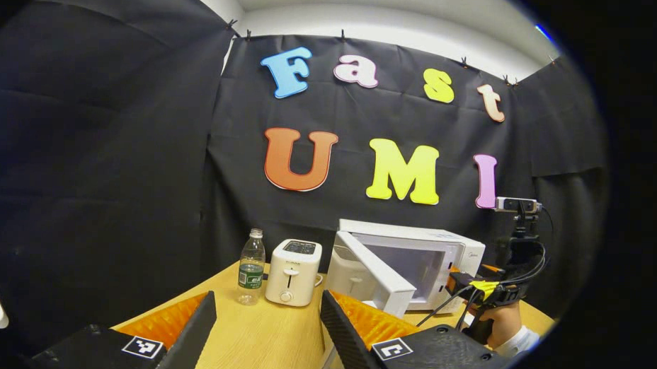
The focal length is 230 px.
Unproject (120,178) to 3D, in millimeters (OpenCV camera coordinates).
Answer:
(-611, -31, 466)

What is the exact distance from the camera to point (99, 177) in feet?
1.29

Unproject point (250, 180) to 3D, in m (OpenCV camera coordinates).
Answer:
(-0.310, -0.019, 0.864)

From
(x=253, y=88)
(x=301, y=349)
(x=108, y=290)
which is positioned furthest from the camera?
(x=253, y=88)

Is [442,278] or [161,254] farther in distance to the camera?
[161,254]

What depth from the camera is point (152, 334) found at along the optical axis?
56 millimetres

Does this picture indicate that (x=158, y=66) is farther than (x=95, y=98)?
Yes

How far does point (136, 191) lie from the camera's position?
1.710 ft

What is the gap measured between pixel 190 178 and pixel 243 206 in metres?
0.25

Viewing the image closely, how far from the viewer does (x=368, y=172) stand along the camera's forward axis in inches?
36.61

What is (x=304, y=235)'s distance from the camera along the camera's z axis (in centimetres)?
86.7

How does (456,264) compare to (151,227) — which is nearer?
(456,264)

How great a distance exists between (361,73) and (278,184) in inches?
29.11

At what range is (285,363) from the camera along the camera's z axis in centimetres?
25.4

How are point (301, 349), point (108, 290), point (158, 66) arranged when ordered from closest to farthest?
point (301, 349) → point (108, 290) → point (158, 66)

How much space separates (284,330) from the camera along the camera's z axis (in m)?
0.36

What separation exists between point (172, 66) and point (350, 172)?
2.817ft

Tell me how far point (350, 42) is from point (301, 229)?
1.12 m

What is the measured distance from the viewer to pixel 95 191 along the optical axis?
38.3 cm

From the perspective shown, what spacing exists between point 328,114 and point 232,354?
3.226 feet

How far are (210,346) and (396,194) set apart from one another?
860mm

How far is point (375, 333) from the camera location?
0.09 meters

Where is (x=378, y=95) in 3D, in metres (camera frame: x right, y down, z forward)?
(0.255, -0.473, 0.982)
